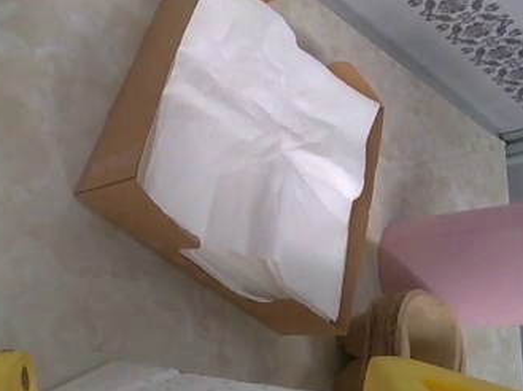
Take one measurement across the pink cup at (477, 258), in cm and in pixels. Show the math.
True size ≈ 10.0 cm
Edges: (471, 210), (487, 325)
Size in the image = √((487 − 471)² + (325 − 210)²) = 116 px
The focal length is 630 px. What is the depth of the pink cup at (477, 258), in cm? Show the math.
Distance = focal length × true size ÷ size in the image = 630 × 10.0 ÷ 116 = 54.3 cm
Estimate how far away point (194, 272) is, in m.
0.409
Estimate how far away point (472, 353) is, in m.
0.674
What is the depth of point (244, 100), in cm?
43.2
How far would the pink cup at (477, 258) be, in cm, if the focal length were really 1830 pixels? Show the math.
Distance = focal length × true size ÷ size in the image = 1830 × 10.0 ÷ 116 = 157.8 cm
